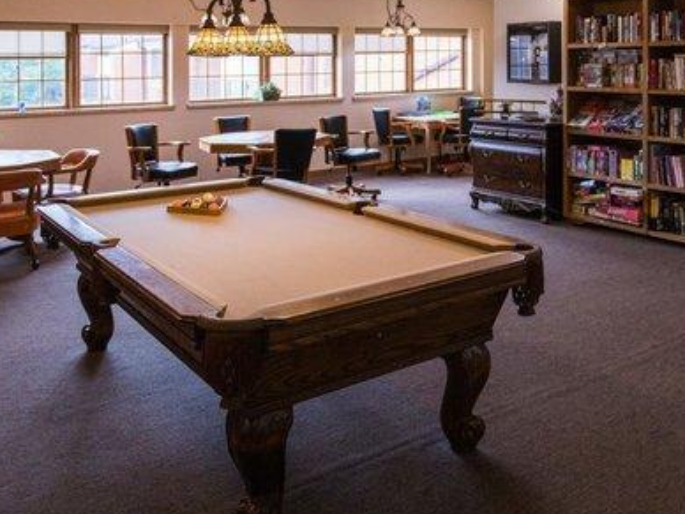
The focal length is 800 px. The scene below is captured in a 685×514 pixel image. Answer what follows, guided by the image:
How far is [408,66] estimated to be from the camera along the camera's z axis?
12.0 metres

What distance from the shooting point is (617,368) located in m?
3.80

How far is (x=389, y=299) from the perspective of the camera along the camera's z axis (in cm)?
240

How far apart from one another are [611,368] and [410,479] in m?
1.42

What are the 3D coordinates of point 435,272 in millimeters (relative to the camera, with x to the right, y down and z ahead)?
(299, 51, 2570)

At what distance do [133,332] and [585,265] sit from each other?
322 centimetres

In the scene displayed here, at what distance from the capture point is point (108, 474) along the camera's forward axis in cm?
301

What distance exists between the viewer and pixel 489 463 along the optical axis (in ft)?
9.69

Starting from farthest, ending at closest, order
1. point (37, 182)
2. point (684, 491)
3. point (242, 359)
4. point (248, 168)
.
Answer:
point (248, 168), point (37, 182), point (684, 491), point (242, 359)

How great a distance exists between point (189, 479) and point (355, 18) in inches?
359

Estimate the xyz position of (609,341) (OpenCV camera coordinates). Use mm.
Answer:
(1418, 450, 4181)

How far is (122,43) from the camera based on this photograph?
381 inches

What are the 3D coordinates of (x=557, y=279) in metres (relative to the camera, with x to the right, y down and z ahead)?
(1.48, 0.16, 5.45)

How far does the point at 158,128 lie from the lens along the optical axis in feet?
31.0

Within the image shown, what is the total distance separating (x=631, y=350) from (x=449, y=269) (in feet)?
6.14

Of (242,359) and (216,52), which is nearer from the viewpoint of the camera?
(242,359)

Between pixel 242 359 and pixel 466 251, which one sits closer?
pixel 242 359

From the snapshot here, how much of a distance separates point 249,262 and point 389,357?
27.1 inches

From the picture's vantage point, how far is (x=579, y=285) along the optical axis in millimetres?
5312

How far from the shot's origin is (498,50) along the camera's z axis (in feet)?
28.3

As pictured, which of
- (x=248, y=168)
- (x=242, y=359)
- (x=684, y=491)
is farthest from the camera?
(x=248, y=168)

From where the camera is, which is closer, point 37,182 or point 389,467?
point 389,467

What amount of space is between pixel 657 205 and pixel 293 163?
3527 millimetres
